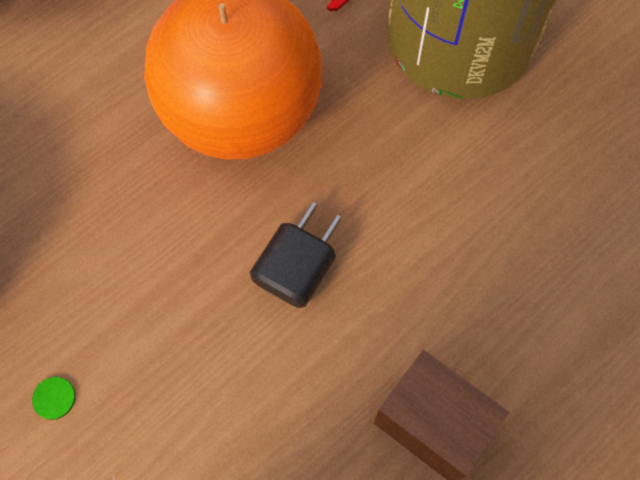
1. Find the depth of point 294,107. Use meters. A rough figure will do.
0.35 m
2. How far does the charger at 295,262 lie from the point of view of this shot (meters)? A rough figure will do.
0.35 m
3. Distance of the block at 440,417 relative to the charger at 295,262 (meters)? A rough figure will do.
0.09 m
